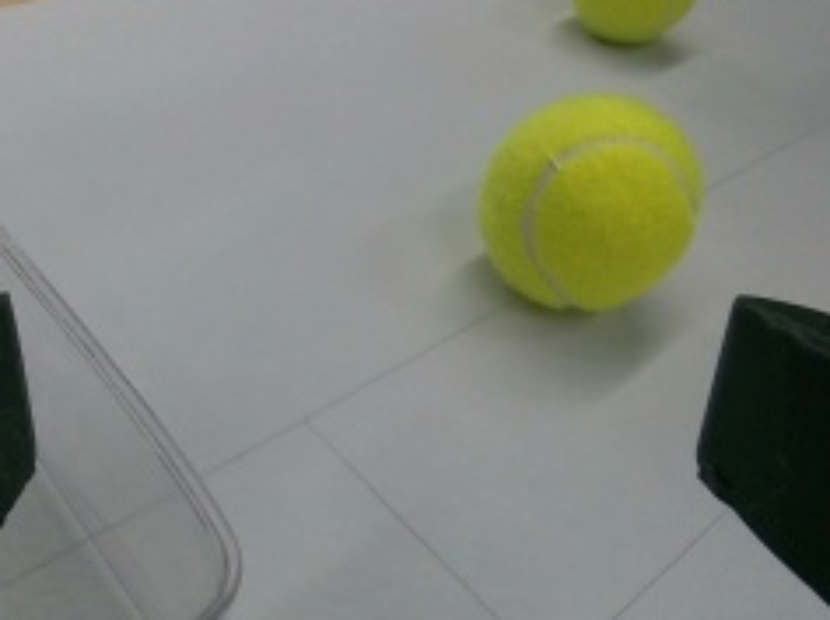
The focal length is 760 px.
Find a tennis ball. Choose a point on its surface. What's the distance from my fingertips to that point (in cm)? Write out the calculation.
Where the fingertips would meet: at (351, 362), depth ≈ 10.8 cm
Tennis ball: at (590, 201), depth ≈ 21.0 cm
Forward = object depth − fingertip depth = 21.0 − 10.8 = 10.2 cm
Right of the fingertips ≈ 7.1 cm
Down from the fingertips ≈ -4.9 cm
Total distance = √(forward² + right² + down²) = √(10.2² + 7.1² + (-4.9)²) = 13.4 cm
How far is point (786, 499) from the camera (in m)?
0.082
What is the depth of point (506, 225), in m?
0.229
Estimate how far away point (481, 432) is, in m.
0.216
